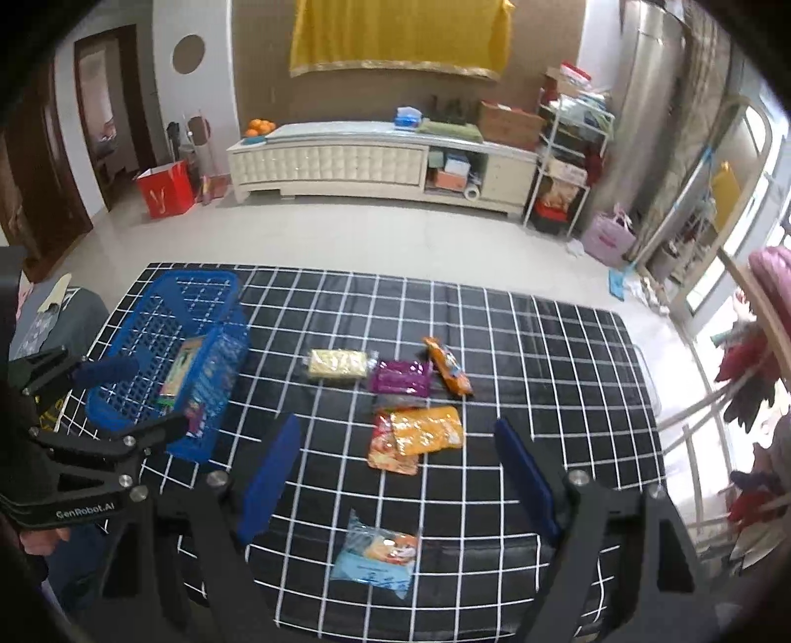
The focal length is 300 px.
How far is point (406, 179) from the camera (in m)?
1.468
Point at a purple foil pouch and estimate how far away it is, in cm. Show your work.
Location: (394, 378)
Edge pixels: (372, 375), (429, 379)
Span in pixels = sqrt((429 - 372)^2 + (379 - 375)^2) = 57 px
Physical span ≈ 7.5 cm
Distance = focal length * physical span / span in pixels = 300 * 7.5 / 57 = 39.5 cm
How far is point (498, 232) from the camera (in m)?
1.478
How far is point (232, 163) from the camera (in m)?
1.367
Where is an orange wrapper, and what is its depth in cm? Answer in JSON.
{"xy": [454, 378], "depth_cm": 41.1}
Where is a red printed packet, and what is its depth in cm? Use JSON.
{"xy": [383, 454], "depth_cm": 35.4}
